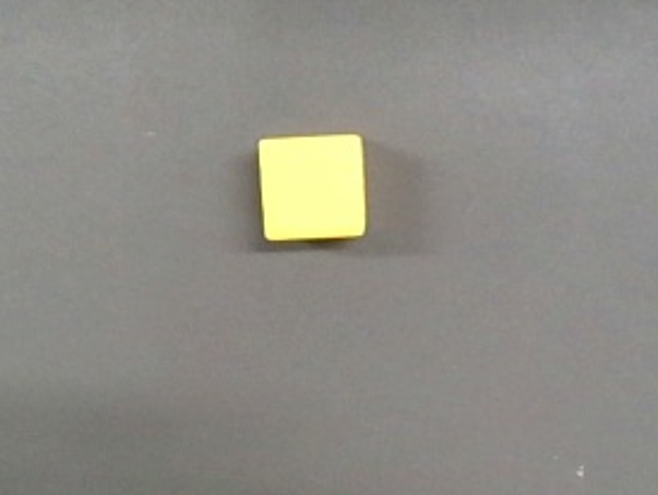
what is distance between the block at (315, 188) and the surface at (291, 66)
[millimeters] About 83 mm, straight-line.
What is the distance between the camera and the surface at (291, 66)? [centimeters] The depth is 51.7 cm.
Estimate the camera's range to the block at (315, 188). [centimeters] Approximately 47.1 cm.
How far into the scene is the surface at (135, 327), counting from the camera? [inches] The surface at (135, 327) sits about 21.0 in away.
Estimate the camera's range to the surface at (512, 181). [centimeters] 51.5 cm or so.
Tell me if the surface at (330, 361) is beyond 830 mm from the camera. no
